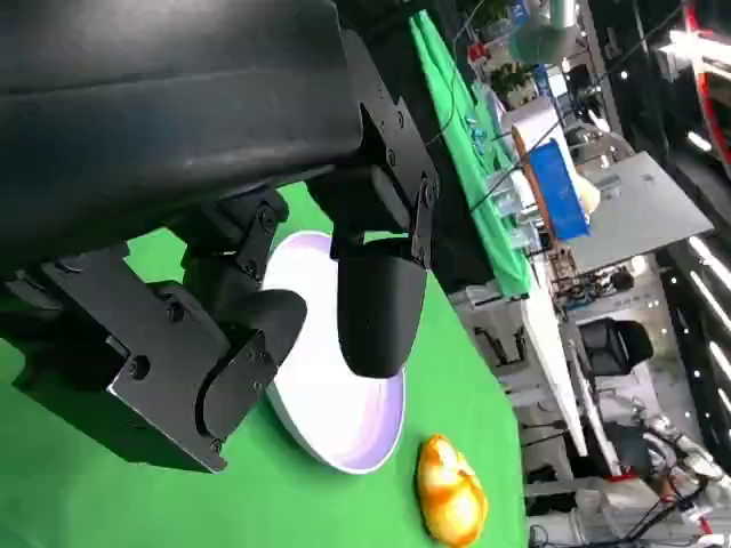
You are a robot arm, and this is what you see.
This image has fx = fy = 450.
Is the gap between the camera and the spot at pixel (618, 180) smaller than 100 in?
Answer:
Yes.
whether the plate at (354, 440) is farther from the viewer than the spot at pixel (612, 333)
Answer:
No.
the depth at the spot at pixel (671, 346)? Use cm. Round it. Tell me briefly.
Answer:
From where the picture was taken, the spot at pixel (671, 346) is about 381 cm away.
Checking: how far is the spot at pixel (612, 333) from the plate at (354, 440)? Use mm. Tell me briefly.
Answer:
distance from the spot at pixel (612, 333) to the plate at (354, 440) is roughly 3182 mm
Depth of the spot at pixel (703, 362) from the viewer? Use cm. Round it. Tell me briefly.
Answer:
The spot at pixel (703, 362) appears at a camera distance of 371 cm.
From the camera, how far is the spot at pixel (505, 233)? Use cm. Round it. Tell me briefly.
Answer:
In camera coordinates, the spot at pixel (505, 233) has a depth of 103 cm.
